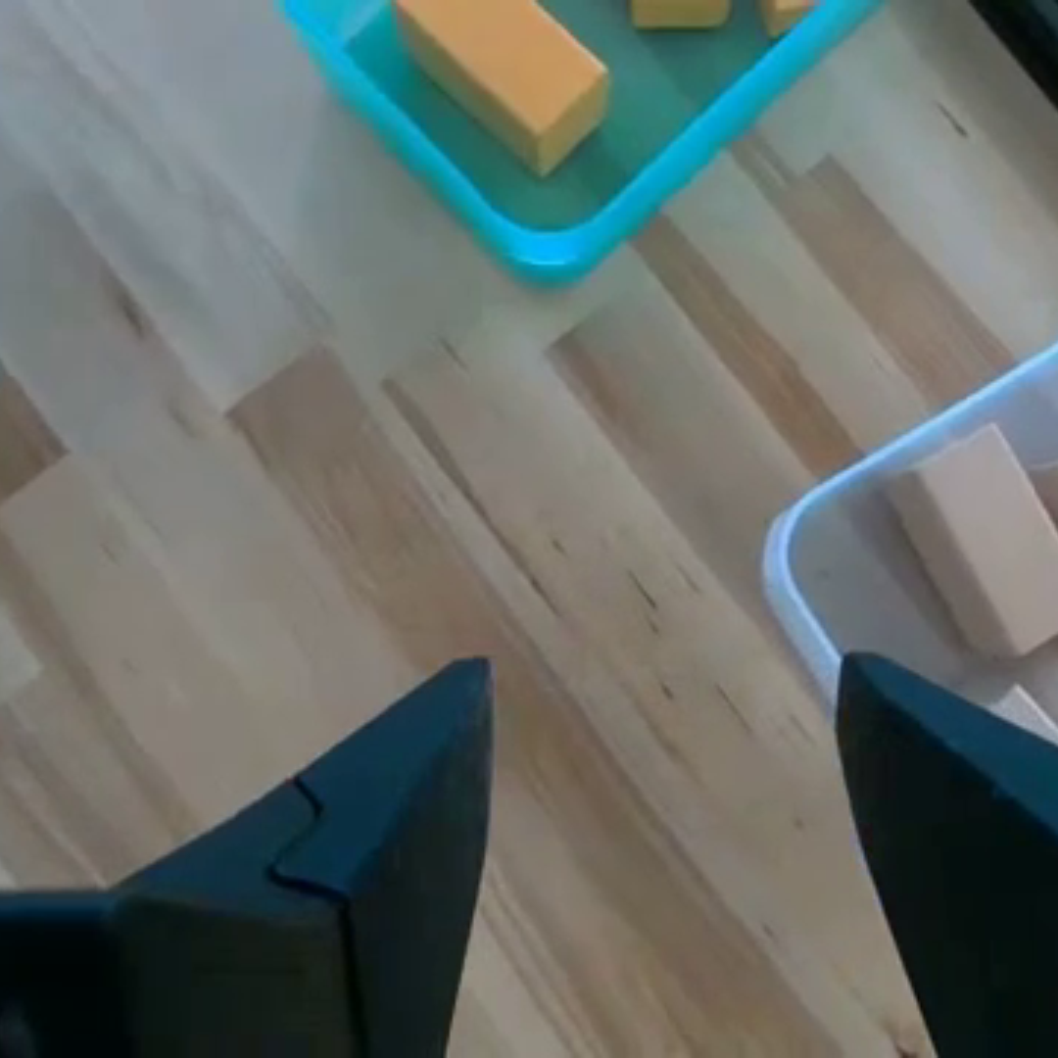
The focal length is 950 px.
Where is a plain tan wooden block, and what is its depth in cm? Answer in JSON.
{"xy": [988, 545], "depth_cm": 26.7}
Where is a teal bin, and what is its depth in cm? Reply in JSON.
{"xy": [680, 72], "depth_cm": 30.6}
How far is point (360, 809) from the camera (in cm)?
6.9
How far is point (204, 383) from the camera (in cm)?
29.5
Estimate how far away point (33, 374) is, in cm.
29.3
